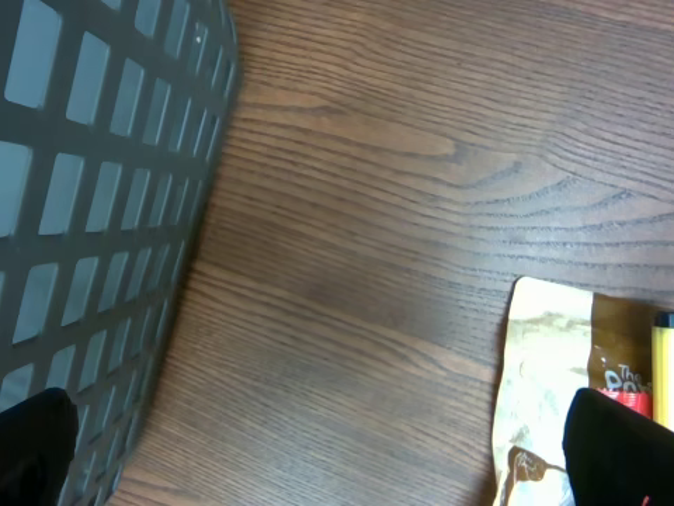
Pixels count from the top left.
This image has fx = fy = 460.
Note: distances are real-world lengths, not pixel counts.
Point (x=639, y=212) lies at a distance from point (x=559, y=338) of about 85 mm.
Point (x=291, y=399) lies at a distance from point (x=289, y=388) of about 8 mm.
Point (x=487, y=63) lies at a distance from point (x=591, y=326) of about 164 mm.
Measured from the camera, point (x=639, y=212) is 268 mm away.
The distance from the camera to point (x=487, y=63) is 274 mm.
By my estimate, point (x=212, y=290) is 304 mm from the camera.
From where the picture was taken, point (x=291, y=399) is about 302 mm away.
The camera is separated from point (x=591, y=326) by 267 mm.
